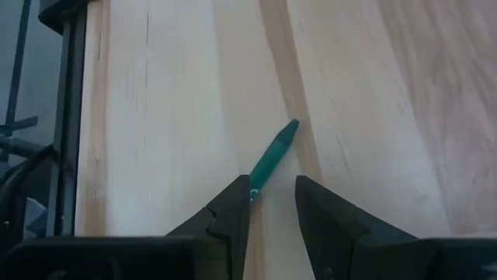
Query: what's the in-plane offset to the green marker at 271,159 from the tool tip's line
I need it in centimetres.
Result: 0.0 left / 0.8 up
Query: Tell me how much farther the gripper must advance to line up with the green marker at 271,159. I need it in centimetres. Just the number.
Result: 0.9
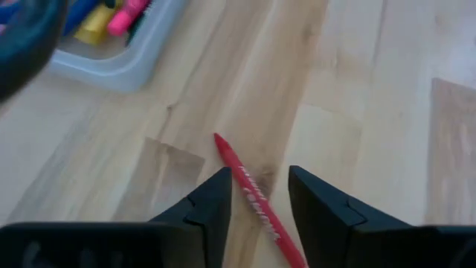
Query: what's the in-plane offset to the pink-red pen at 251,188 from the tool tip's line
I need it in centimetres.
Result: 0.3 left / 2.1 down
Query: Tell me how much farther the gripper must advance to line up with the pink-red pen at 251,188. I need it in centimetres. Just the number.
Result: 2.5
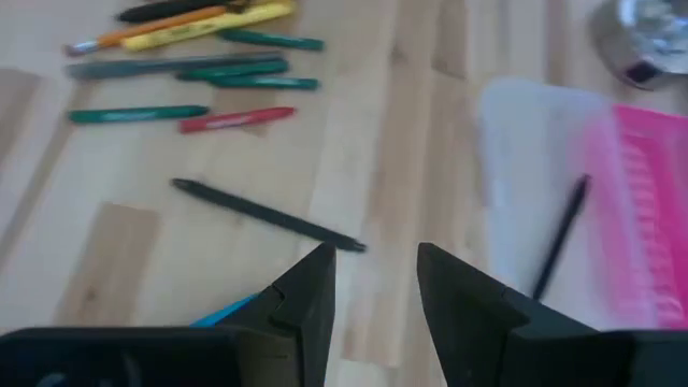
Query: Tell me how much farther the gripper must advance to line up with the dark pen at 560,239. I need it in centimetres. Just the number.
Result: 18.4
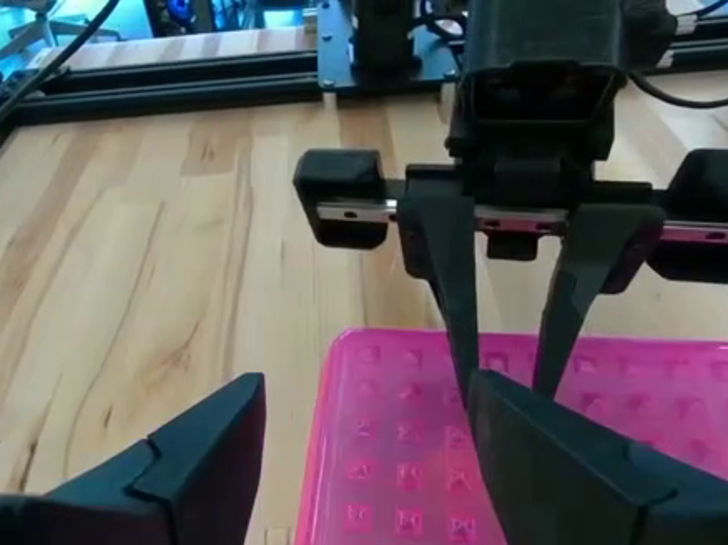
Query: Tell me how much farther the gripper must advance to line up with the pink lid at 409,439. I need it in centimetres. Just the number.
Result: 7.6
